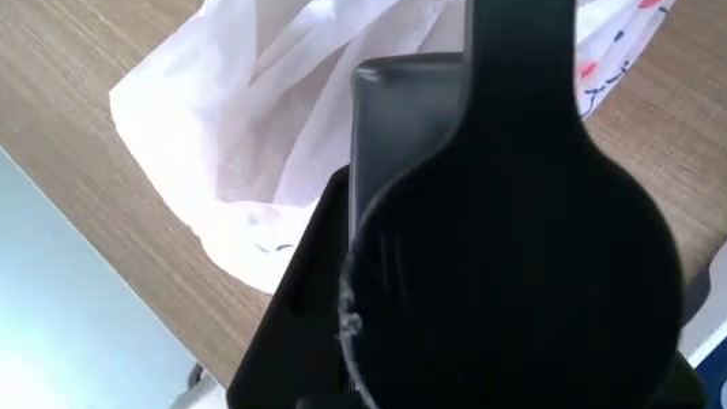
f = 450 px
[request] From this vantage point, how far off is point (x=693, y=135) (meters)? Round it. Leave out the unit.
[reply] 0.23
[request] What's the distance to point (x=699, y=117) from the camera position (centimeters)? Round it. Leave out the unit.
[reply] 23
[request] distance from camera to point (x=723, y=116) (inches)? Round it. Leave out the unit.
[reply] 9
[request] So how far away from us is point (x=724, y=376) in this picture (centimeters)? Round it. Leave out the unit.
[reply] 16
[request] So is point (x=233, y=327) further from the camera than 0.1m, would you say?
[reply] Yes
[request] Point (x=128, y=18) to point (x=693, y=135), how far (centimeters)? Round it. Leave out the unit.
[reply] 39
